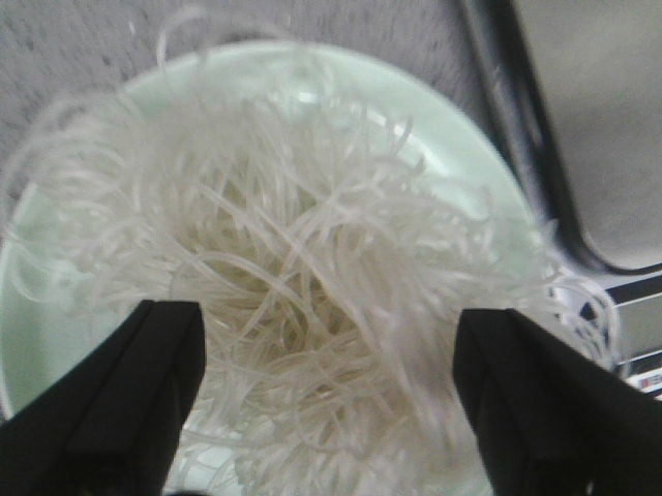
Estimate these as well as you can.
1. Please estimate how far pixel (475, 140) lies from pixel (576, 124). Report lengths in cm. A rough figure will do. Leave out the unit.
3
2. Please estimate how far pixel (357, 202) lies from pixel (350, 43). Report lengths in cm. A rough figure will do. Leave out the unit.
8
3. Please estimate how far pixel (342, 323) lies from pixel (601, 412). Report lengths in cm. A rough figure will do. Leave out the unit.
7
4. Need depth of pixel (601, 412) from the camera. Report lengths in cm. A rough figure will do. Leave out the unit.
7
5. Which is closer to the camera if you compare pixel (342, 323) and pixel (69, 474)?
pixel (69, 474)
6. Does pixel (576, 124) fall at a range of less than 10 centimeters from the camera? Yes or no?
No
